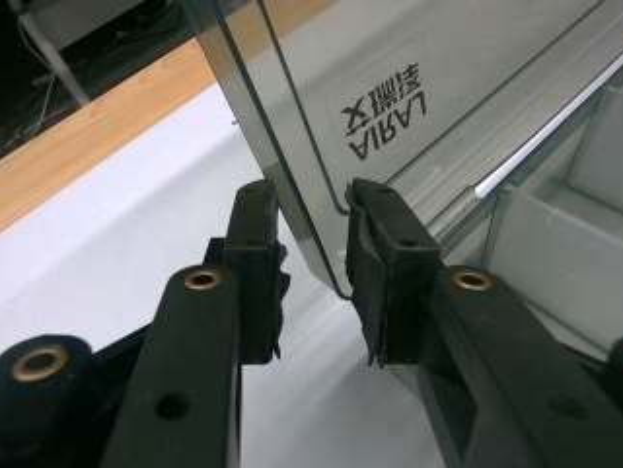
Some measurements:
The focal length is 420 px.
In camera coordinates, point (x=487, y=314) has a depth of 6.8 centimeters.
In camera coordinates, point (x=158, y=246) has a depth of 17.5 centimeters.
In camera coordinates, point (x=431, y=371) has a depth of 8.3 centimeters.
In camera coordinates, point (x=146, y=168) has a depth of 20.5 centimeters.
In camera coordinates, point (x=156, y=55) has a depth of 160.1 centimeters.
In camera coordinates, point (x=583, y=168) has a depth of 14.8 centimeters.
